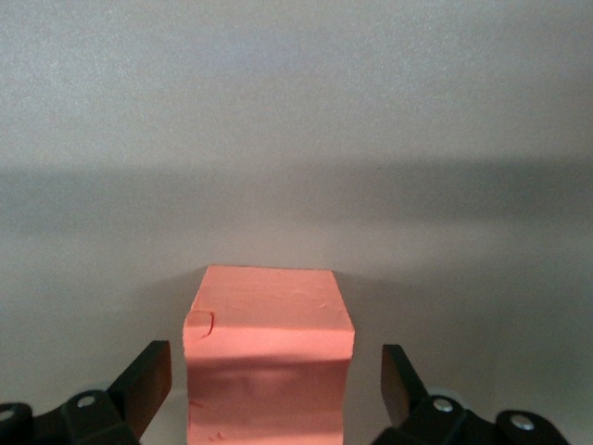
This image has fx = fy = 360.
The estimated depth of the orange block at column 269, row 348 from the camera is 5 inches.
The lateral and vertical move bringing the gripper in line with the orange block at column 269, row 348 is 0 inches to the left and 1 inch up.
